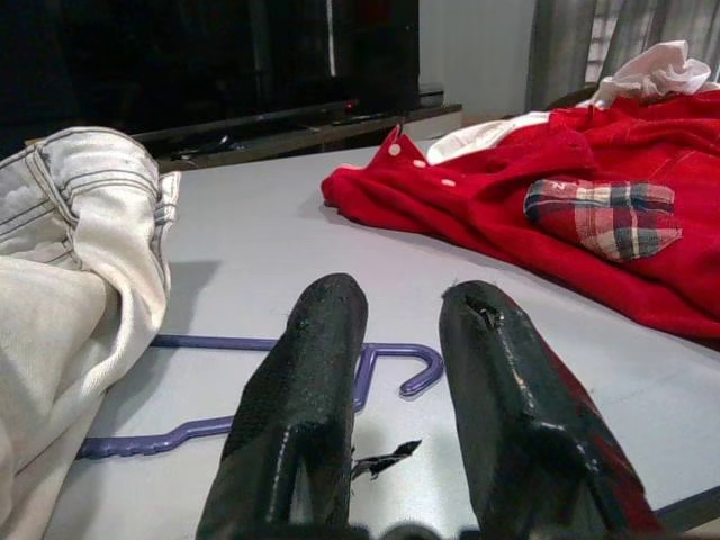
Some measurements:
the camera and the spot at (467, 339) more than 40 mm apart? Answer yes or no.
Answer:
Yes.
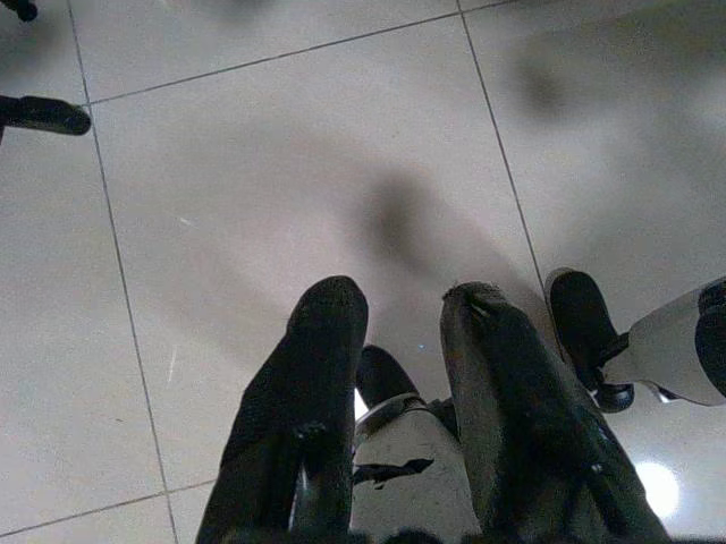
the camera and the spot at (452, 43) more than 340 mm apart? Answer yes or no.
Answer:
Yes.
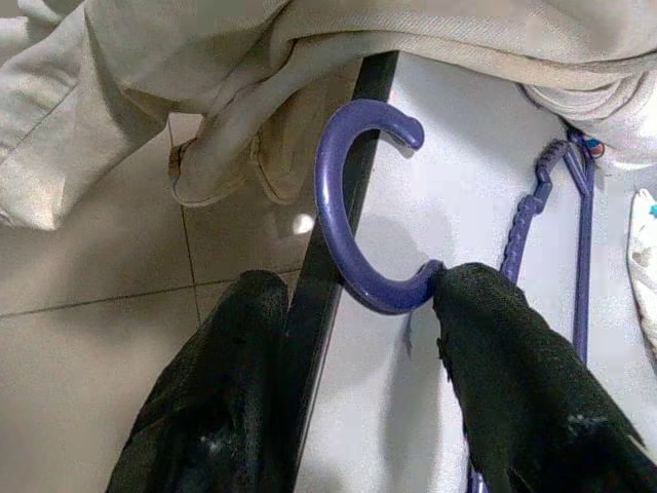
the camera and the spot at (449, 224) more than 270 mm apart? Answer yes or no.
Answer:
No.
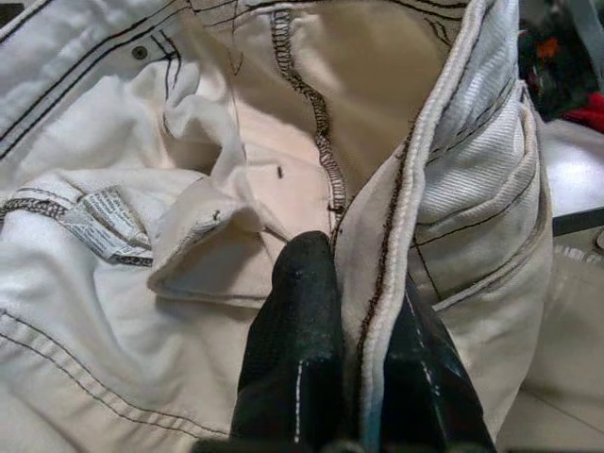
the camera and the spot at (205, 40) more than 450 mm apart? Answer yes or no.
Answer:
No.
